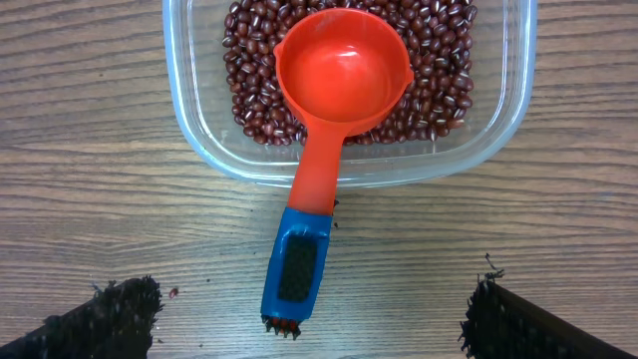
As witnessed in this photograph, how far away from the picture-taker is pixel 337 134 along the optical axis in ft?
0.483

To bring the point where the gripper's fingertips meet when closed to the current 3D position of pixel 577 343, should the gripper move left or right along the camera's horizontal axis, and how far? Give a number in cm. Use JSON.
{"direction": "right", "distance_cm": 4.9}

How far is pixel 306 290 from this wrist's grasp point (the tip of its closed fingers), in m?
0.042

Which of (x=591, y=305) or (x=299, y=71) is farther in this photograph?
(x=591, y=305)

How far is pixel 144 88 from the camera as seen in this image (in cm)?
21.6

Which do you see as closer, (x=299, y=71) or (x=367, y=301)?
(x=299, y=71)

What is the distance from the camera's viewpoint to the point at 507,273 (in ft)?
0.752

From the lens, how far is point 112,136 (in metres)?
0.222

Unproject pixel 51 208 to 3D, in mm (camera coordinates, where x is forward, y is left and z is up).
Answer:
(232, 192, -22)

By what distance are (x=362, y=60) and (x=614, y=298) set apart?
0.247 meters

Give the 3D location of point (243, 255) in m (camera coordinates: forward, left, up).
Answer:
(0.233, 0.052, -0.056)

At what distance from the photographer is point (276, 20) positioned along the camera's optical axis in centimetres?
17.7

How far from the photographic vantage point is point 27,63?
21.6 cm

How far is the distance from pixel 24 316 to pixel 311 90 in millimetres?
281

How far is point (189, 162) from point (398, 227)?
0.497ft

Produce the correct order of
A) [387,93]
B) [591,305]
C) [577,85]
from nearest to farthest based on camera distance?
[387,93] < [577,85] < [591,305]

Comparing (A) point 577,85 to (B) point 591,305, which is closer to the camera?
(A) point 577,85

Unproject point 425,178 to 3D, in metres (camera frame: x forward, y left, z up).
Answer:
(0.150, -0.050, 0.000)

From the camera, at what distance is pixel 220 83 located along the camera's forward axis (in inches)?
8.41

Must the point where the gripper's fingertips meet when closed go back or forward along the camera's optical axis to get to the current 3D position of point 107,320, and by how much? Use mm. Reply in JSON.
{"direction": "back", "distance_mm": 23}

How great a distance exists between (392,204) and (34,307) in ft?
0.922

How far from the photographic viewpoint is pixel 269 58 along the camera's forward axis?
180mm

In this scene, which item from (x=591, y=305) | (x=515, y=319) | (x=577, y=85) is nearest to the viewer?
(x=515, y=319)

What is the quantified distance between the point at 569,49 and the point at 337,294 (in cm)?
22.3

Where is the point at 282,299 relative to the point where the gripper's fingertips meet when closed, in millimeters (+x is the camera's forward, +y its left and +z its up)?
(40, 14, -16)

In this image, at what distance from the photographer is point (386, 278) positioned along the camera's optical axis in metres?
0.233

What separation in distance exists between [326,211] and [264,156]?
0.087 meters
